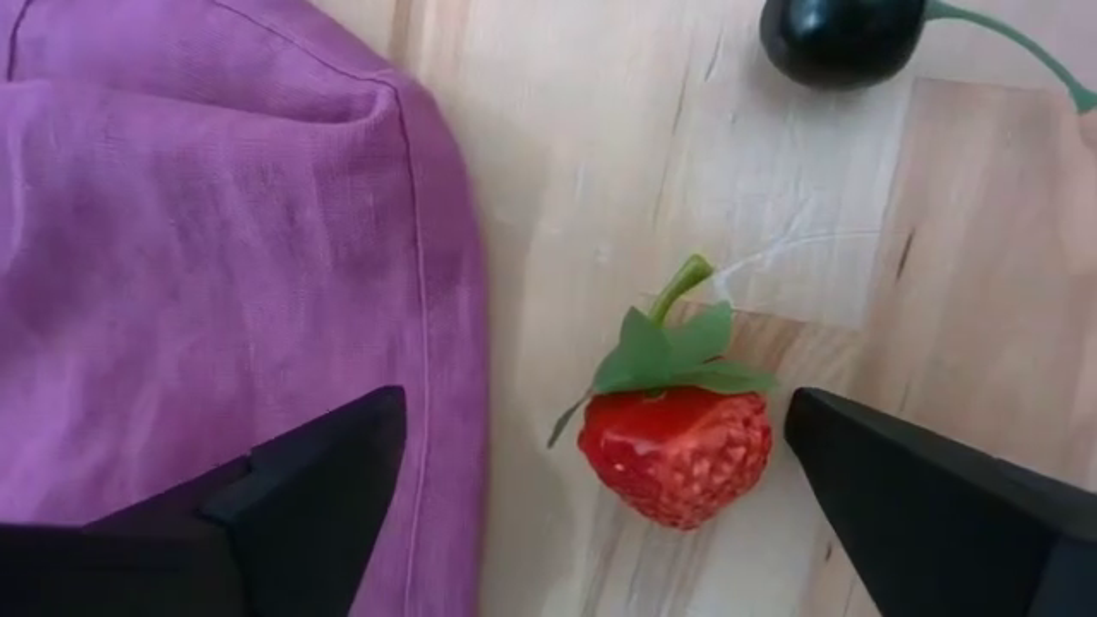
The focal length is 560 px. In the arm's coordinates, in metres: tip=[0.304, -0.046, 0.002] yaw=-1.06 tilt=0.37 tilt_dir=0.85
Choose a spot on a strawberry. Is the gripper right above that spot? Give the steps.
Strawberry: at (672, 444)
Going straight down, the gripper lands at: (604, 410)
Error right in the picture ≈ 0.013 m
Error up in the picture ≈ -0.004 m
Picture right, in the arm's axes = (cos(yaw), sin(yaw)) = (cos(-1.06), sin(-1.06)) = (0.489, -0.872)
Picture up, in the arm's axes = (-sin(yaw), cos(yaw)) = (0.872, 0.489)
Move = error right × picture right + error up × picture up = 0.013 × (0.489, -0.872) + (-0.004) × (0.872, 0.489) = (0.003, -0.013) m
New position = tip + move = (0.304, -0.046) + (0.003, -0.013) = (0.307, -0.059) m
Distance to move = √(0.003² + (-0.013)²) = 0.013 m
Lined up (within 0.02 m)? 0.013 < 0.02, so yes
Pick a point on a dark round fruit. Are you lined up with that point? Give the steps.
Dark round fruit: at (844, 40)
Going straight down, the gripper lands at: (604, 410)
Error right in the picture ≈ 0.042 m
Error up in the picture ≈ 0.066 m
Picture right, in the arm's axes = (cos(yaw), sin(yaw)) = (cos(-1.06), sin(-1.06)) = (0.489, -0.872)
Picture up, in the arm's axes = (-sin(yaw), cos(yaw)) = (0.872, 0.489)
Move = error right × picture right + error up × picture up = 0.042 × (0.489, -0.872) + 0.066 × (0.872, 0.489) = (0.078, -0.004) m
New position = tip + move = (0.304, -0.046) + (0.078, -0.004) = (0.382, -0.050) m
Distance to move = √(0.078² + (-0.004)²) = 0.078 m
Lined up (within 0.02 m)? 0.078 ≥ 0.02, so no
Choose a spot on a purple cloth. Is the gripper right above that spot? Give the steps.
Purple cloth: at (191, 257)
Going straight down, the gripper lands at: (604, 410)
Error right in the picture ≈ -0.081 m
Error up in the picture ≈ 0.031 m
Picture right, in the arm's axes = (cos(yaw), sin(yaw)) = (cos(-1.06), sin(-1.06)) = (0.489, -0.872)
Picture up, in the arm's axes = (-sin(yaw), cos(yaw)) = (0.872, 0.489)
Move = error right × picture right + error up × picture up = -0.081 × (0.489, -0.872) + 0.031 × (0.872, 0.489) = (-0.013, 0.086) m
New position = tip + move = (0.304, -0.046) + (-0.013, 0.086) = (0.291, 0.040) m
Distance to move = √((-0.013)² + 0.086²) = 0.087 m
Lined up (within 0.02 m)? 0.087 ≥ 0.02, so no
